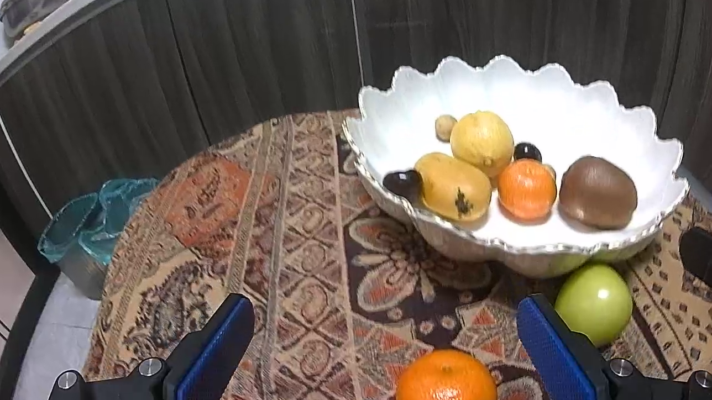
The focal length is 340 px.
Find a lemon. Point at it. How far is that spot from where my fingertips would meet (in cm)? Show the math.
Where the fingertips would meet: at (385, 290), depth ≈ 13.1 cm
Lemon: at (482, 142), depth ≈ 25.0 cm
Ahead = object depth − fingertip depth = 25.0 − 13.1 = 11.9 cm
Right of the fingertips ≈ 7.4 cm
Down from the fingertips ≈ -8.0 cm
Straight-line distance = √(ahead² + right² + down²) = √(11.9² + 7.4² + (-8.0)²) = 16.1 cm
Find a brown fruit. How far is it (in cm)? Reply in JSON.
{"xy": [599, 194], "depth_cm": 20.3}
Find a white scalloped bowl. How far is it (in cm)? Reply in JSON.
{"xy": [569, 119], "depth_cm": 31.7}
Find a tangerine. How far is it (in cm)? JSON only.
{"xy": [445, 393], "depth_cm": 12.9}
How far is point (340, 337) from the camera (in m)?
0.192
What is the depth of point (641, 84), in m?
0.411
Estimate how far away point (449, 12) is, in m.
0.628
